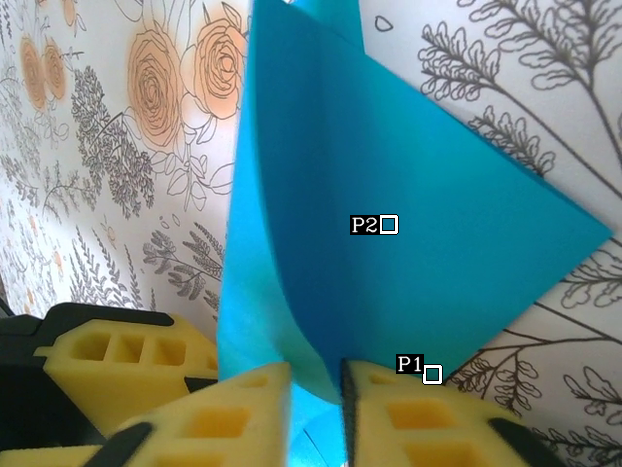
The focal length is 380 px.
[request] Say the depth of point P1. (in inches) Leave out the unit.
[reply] 3.1
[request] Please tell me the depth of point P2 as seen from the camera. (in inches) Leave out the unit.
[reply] 2.9
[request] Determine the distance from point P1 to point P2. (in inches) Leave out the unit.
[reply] 1.3
